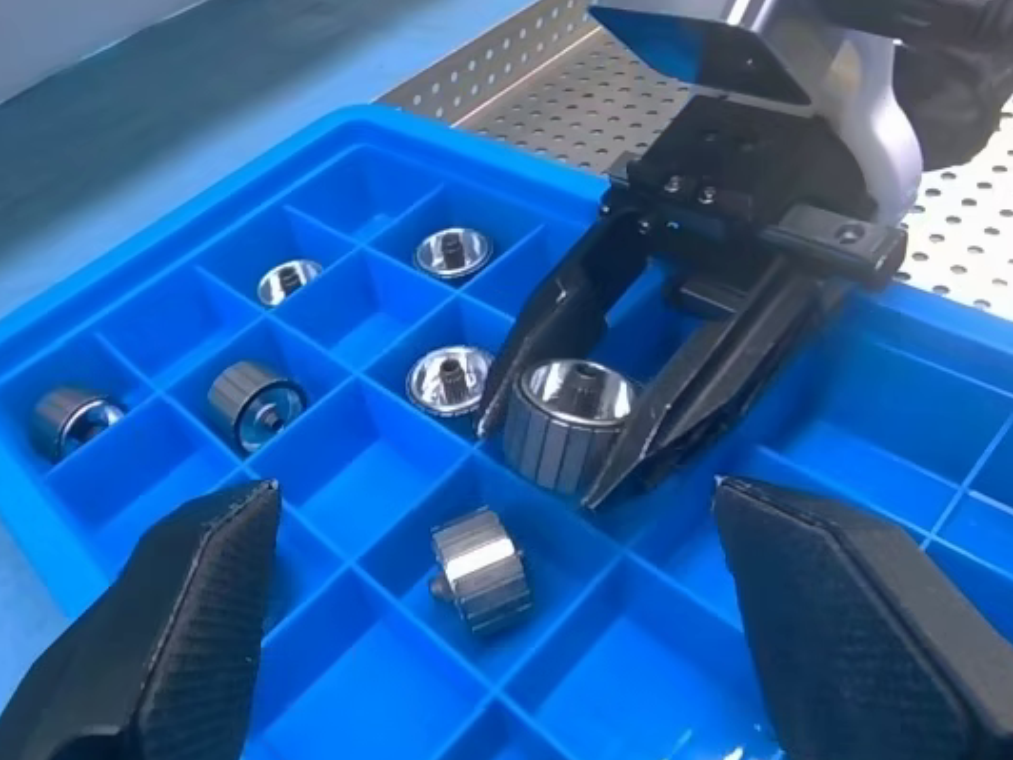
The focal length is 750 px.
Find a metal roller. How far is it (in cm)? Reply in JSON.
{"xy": [568, 414], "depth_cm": 18.8}
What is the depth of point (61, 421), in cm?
27.8
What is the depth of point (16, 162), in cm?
51.3
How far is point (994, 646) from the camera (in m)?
0.062
